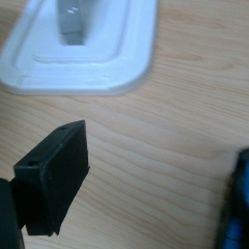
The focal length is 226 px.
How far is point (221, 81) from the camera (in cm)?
22.3
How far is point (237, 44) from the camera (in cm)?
24.7
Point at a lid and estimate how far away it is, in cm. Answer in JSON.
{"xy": [80, 53], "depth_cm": 24.2}
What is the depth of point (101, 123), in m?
0.208
